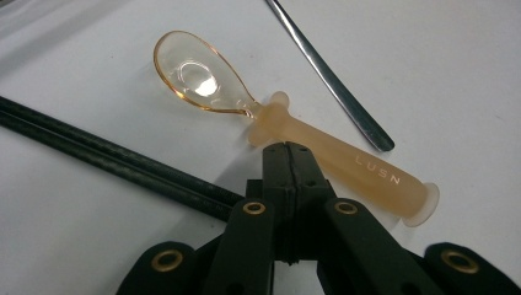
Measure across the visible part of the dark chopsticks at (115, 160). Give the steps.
Real size ≈ 1.0 cm
Opposite edges: (111, 172), (121, 147)
Size in pixels = √((121 - 111)² + (172 - 147)²) = 27 px
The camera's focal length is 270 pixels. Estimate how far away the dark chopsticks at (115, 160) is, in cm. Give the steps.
Distance = focal length × real size / size in pixels = 270 × 1.0 / 27 = 10.0 cm
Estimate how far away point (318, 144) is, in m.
0.11
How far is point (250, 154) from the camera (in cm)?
11.6
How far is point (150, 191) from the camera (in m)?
0.10
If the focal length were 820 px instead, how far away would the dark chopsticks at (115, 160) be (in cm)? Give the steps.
Distance = focal length × real size / size in pixels = 820 × 1.0 / 27 = 30.4 cm
